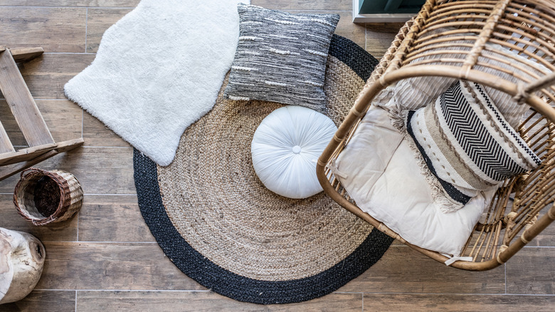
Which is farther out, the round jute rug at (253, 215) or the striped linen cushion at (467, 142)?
The round jute rug
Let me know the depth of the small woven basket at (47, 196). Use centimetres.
209.2 cm
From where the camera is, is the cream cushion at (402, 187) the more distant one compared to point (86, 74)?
No
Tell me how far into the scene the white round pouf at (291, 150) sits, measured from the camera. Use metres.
2.009 m
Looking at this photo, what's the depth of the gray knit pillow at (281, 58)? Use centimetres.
205.3 cm
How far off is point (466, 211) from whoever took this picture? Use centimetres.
176.7 cm
